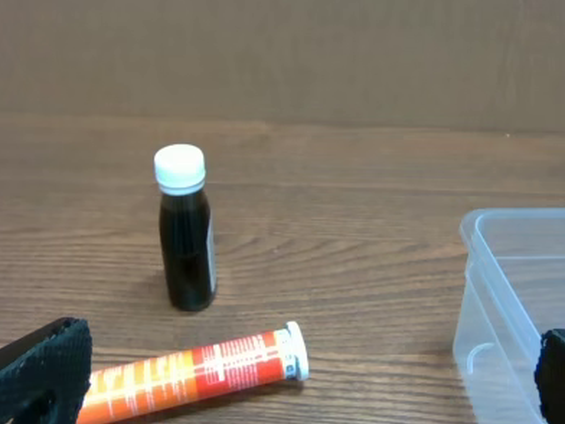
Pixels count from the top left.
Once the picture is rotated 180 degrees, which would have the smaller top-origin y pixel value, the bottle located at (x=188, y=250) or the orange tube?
the orange tube

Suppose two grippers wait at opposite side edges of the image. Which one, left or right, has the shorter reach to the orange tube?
left

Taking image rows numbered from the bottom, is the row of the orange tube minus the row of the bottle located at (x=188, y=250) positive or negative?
negative

